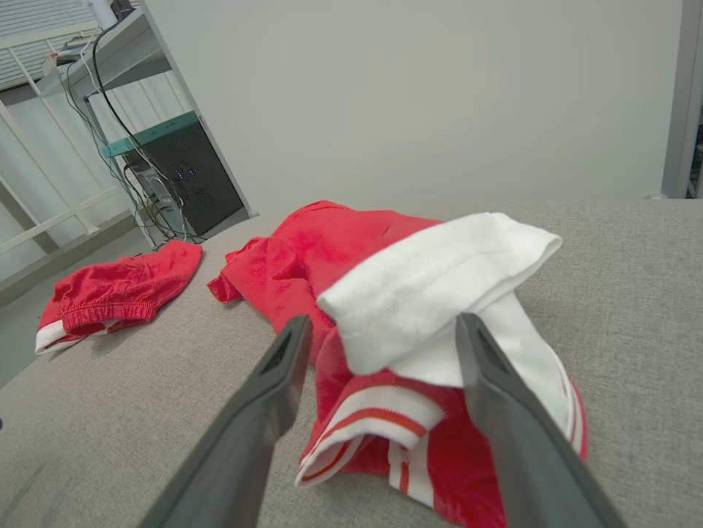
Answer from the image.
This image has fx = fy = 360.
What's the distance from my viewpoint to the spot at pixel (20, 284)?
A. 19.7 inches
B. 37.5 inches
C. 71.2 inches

C

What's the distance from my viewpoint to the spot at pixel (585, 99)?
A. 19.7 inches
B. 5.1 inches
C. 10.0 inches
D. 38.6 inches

A

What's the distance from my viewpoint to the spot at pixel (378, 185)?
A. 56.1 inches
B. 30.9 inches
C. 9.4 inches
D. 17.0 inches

B

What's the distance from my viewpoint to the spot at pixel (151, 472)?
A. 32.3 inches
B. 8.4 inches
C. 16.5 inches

B

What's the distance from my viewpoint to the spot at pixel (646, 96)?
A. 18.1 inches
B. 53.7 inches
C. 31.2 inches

A

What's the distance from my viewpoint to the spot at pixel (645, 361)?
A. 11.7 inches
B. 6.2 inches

B

